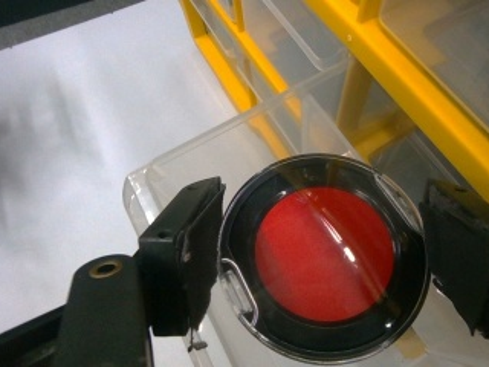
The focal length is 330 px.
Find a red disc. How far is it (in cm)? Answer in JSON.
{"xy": [323, 242], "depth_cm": 8.2}
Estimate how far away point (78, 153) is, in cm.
34.4
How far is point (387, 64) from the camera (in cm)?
11.4
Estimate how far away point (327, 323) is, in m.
0.073
